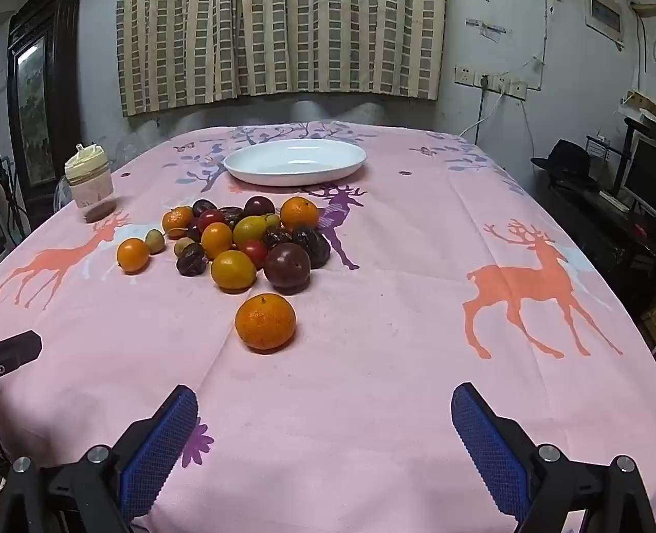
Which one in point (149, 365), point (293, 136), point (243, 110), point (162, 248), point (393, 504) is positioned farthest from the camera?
point (243, 110)

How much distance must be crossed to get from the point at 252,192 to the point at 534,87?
4.450 feet

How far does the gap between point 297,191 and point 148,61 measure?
121.0 centimetres

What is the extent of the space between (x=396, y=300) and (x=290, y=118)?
4.018ft

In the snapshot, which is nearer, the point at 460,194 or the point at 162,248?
the point at 162,248

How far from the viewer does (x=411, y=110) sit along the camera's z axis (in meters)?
1.194

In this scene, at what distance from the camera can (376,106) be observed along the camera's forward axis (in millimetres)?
1207

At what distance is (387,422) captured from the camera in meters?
0.169

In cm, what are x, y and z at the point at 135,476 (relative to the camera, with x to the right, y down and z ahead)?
(-4.9, 5.1, 5.5)

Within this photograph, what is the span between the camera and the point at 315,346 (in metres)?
0.224

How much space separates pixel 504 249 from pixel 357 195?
223mm

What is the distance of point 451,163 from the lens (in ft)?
1.976

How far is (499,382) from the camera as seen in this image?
190 mm

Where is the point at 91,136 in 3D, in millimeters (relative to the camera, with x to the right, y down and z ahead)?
(-1321, -780, 1315)

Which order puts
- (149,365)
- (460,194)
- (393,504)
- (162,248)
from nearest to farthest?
(393,504), (149,365), (162,248), (460,194)

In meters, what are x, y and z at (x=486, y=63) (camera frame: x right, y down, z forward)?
(0.660, -0.878, 1.019)

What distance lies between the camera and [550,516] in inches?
1.46

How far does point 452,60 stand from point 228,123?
100.8 cm

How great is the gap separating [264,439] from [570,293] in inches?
12.82

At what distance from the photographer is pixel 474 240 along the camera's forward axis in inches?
13.83

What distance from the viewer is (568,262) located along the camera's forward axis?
0.314 m

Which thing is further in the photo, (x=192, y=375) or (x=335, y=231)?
(x=335, y=231)

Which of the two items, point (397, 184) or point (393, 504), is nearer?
point (393, 504)
